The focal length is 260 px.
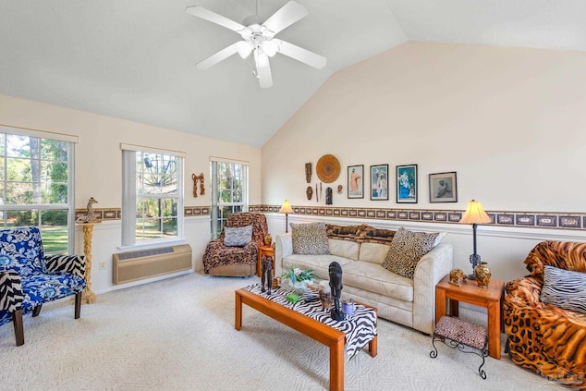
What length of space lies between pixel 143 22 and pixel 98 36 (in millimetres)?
493

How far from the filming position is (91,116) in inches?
139

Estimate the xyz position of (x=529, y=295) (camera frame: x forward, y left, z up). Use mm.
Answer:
(2125, -1925, -814)

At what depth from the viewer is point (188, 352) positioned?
2244mm

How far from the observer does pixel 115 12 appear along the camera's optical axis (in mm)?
2547

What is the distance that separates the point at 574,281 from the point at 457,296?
0.85 metres

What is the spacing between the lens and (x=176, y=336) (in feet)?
8.17

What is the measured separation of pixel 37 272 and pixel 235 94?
132 inches

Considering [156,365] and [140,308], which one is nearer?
[156,365]

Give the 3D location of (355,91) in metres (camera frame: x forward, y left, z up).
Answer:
(4.14, -0.99, 1.66)

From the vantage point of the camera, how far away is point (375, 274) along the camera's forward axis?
2.89 meters

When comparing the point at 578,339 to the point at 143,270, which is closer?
the point at 578,339

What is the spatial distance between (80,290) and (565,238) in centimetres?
502

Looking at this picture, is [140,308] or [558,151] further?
[140,308]

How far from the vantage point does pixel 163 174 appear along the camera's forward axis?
4.38 meters

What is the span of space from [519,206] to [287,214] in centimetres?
339

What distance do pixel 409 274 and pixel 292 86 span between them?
11.1 ft

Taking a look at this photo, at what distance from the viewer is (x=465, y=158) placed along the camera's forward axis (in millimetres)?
3121

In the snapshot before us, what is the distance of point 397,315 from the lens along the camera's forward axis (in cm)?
268

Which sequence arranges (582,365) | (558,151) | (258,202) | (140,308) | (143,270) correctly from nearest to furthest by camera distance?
1. (582,365)
2. (558,151)
3. (140,308)
4. (143,270)
5. (258,202)

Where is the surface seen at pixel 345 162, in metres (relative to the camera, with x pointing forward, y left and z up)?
(4.30, -0.86, 0.55)

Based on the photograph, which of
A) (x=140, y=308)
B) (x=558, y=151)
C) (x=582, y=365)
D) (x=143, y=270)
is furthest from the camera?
(x=143, y=270)

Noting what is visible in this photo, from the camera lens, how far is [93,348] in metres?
2.32
